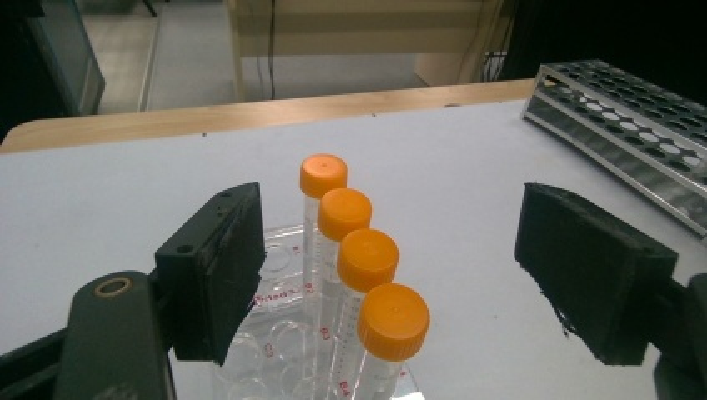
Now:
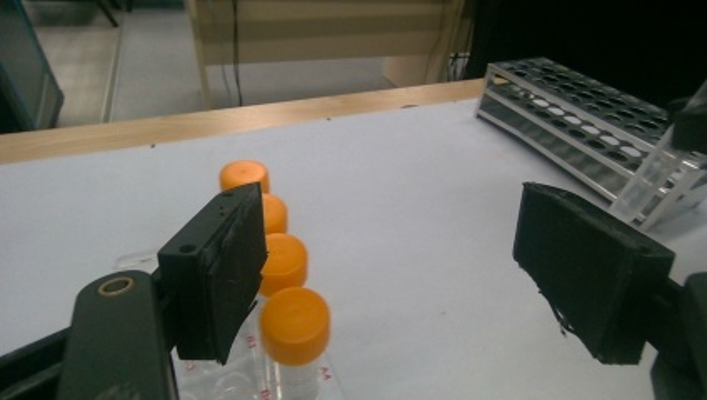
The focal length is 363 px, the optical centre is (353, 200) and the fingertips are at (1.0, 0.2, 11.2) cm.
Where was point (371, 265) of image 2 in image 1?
[421, 263]
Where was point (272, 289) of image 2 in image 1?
[364, 284]
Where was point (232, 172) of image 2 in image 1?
[313, 165]
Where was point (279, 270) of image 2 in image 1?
[374, 265]
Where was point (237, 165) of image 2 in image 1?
[318, 159]
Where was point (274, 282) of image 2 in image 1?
[366, 277]
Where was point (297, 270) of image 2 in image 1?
[391, 266]
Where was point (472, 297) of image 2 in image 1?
[524, 302]
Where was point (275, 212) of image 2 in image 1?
[358, 206]
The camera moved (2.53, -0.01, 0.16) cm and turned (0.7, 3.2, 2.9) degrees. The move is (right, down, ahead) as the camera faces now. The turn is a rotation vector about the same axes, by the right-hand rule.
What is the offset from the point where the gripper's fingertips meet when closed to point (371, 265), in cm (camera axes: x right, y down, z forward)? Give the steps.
In image 1: (421, 263)
Lens distortion: small
Corrected for the turn = (421, 263) rotated by (-0.7, -3.2, -2.9) degrees = (404, 264)
Shift in x = 404 - 371 = 33 px
Pixels from centre = 404 - 353 = 51 px
Depth = (focal length * move right - pixels from centre * move ahead) / shift = (363 * 2.53 - 51 * 0.16) / 33 = (918.39 - 8.16) / 33 = 910.23 / 33 = 27.6 cm
Right of the camera = (x - centre x) * depth / focal length = (371 - 353) * 27.6 / 363 = 1.4 cm
Down from the camera = (y - centre y) * depth / focal length = (265 - 200) * 27.6 / 363 = 4.9 cm
Offset = (right, down, depth) - fingertips = (1.4, 4.9, 27.6) - (1.0, 0.2, 11.2) = (0.4, 4.7, 16.4) cm
Between the fingers? no
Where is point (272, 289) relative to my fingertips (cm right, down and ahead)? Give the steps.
In image 1: (364, 284)
Lens distortion: small
Corrected for the turn = (364, 284) rotated by (-0.7, -3.2, -2.9) degrees = (348, 288)
Shift in x = 348 - 272 = 76 px
Pixels from centre = 348 - 353 = -5 px
Depth = (focal length * move right - pixels from centre * move ahead) / shift = (363 * 2.53 - (-5) * 0.16) / 76 = (918.39 - (-0.8)) / 76 = 919.19 / 76 = 12.1 cm
Right of the camera = (x - centre x) * depth / focal length = (272 - 353) * 12.1 / 363 = -2.7 cm
Down from the camera = (y - centre y) * depth / focal length = (289 - 200) * 12.1 / 363 = 3.0 cm
Offset = (right, down, depth) - fingertips = (-2.7, 3.0, 12.1) - (1.0, 0.2, 11.2) = (-3.7, 2.8, 0.9) cm
Between the fingers? no
